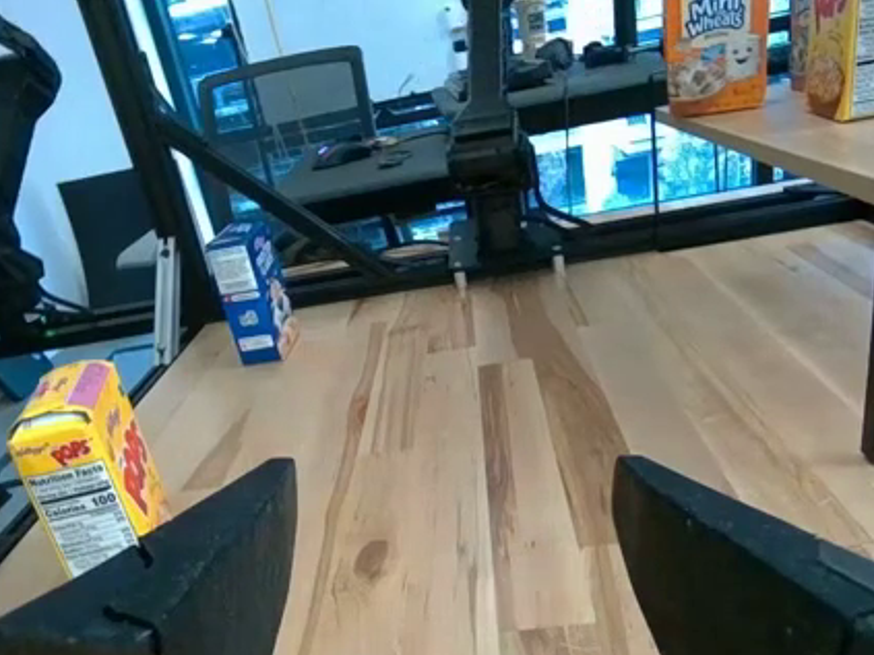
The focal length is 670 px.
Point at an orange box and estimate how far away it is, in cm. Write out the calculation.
Pixel: (713, 40)
Opposite edges: (666, 55), (765, 55)
Span in the image = 765 - 666 = 99 px
Real span ≈ 7.5 cm
Depth = focal length × real span / span in the image = 670 × 7.5 / 99 = 50.8 cm
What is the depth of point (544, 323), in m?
0.606
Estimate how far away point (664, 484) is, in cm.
9.2
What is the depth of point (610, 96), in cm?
105.5
